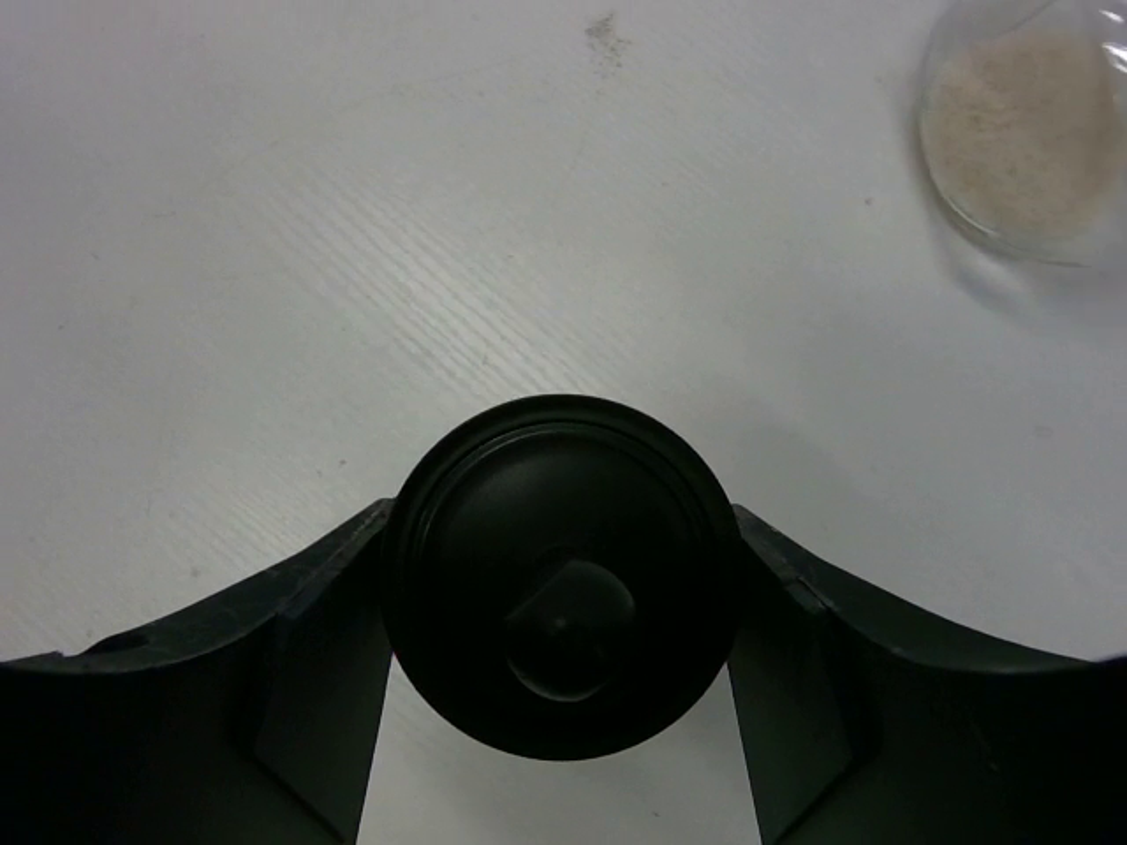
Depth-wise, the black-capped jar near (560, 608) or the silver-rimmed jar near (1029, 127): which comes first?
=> The closer one is the black-capped jar.
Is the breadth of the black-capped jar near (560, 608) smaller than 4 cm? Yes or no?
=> No.
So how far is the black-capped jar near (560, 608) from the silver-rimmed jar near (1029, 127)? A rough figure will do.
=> Estimated: 26 cm.
